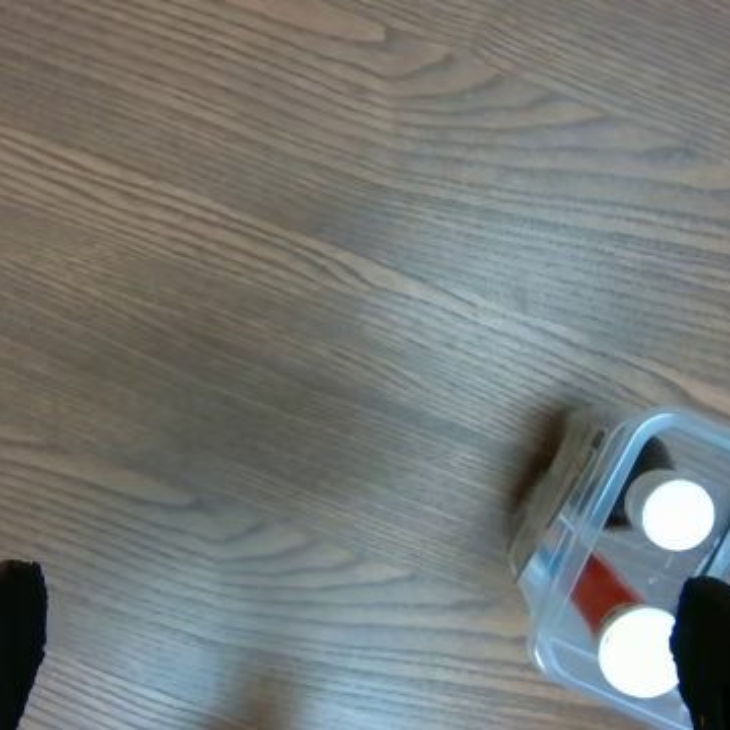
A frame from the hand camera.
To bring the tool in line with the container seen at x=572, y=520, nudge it right.
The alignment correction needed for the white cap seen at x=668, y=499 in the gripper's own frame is 12 cm right and 9 cm down.
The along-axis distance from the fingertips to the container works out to 17 cm.
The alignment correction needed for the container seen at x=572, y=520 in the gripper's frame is 10 cm right and 12 cm down.
